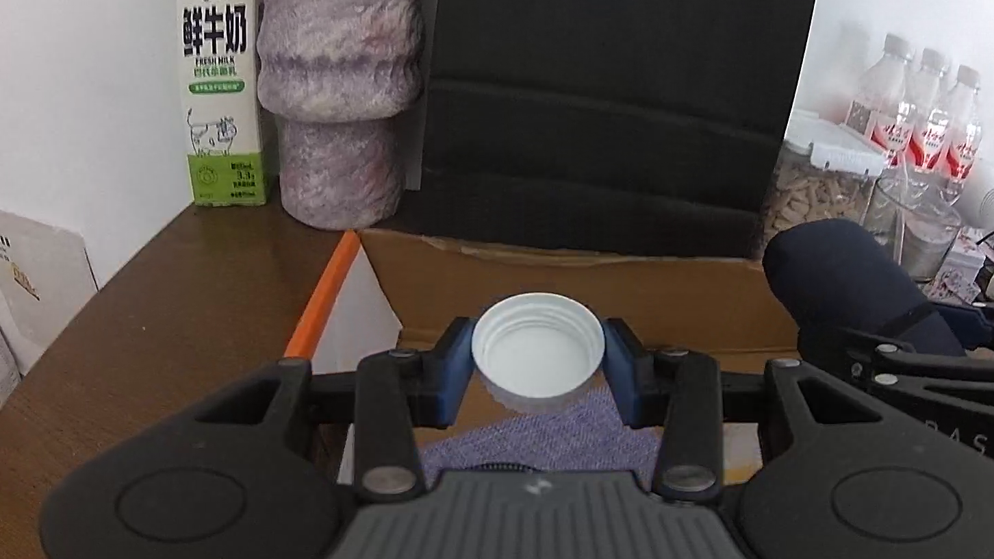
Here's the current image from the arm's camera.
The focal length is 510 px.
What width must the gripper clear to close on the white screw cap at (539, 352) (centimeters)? about 4 centimeters
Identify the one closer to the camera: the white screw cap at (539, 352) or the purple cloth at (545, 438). the white screw cap
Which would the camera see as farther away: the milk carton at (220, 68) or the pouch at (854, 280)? the milk carton
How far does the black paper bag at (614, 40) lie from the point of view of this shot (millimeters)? about 329 millimeters
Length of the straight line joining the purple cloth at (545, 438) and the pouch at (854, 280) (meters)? about 0.15 meters
